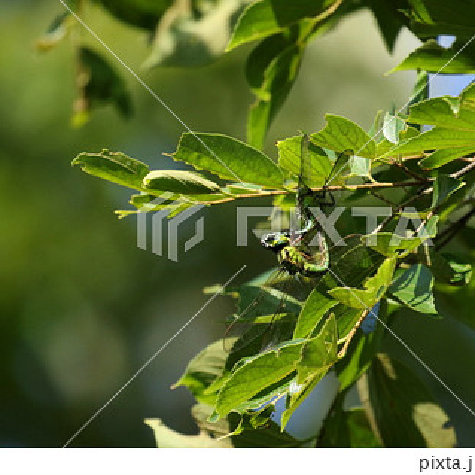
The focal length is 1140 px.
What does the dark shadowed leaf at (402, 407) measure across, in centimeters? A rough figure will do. 4 centimeters
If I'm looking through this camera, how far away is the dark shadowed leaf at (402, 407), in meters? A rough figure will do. 0.61 meters
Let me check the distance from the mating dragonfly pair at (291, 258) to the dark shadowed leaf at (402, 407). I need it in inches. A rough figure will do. 5 inches
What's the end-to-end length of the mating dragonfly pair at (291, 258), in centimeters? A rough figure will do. 11 centimeters
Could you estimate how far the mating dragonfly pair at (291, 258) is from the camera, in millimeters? 541 millimeters
